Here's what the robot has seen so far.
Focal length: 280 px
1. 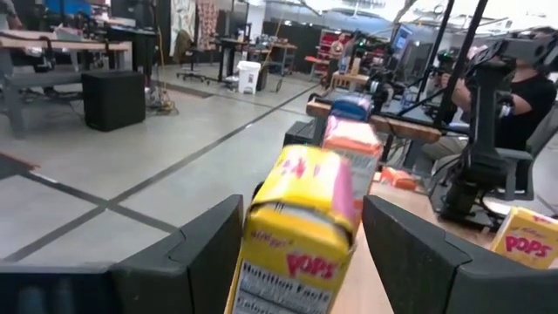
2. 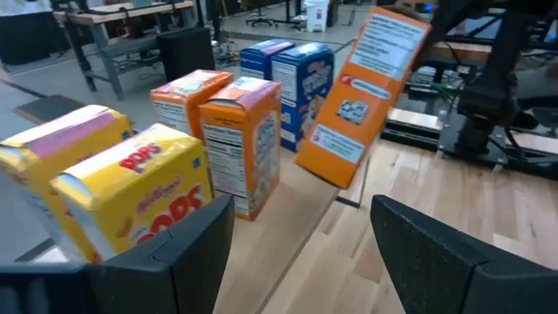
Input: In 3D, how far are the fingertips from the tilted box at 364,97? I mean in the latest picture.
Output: 4.2 in
